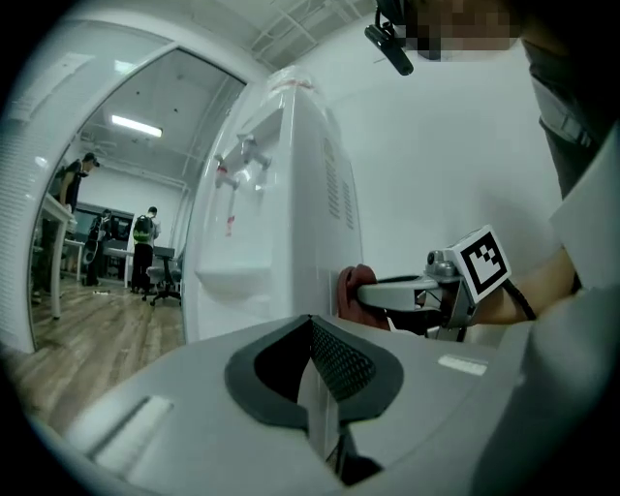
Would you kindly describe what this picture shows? A fisheye view shows gripper jaws in front of a white water dispenser, with a second gripper-like device by someone's arm on the right and several people in a room with tables and a chair on the left.
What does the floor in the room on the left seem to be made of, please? The floor seems to be made of wood or wood-look planks.
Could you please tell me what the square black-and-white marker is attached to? The marker is on a gripper-like device by a person's arm.
Is the dispenser at pixel [282, 224] in front of the spot at pixel [350, 290], as seen from the camera? (yes/no) yes
